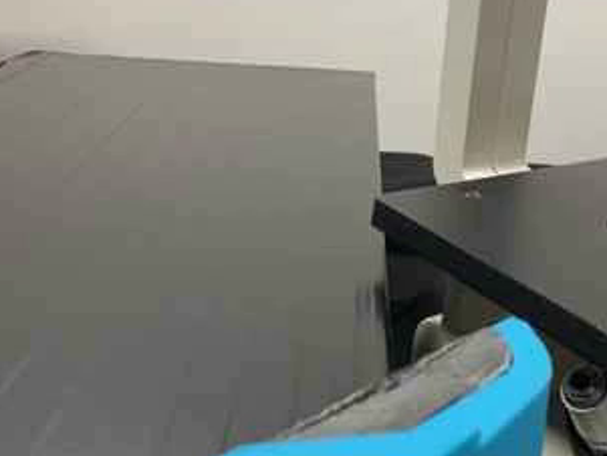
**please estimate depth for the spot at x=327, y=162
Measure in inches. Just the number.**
19.7

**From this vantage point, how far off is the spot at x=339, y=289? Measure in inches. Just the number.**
13.8

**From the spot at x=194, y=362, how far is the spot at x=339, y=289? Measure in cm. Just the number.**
7.4

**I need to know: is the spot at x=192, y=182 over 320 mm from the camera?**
yep

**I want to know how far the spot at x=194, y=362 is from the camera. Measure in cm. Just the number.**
29.9

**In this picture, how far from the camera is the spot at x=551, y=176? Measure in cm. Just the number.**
36.8

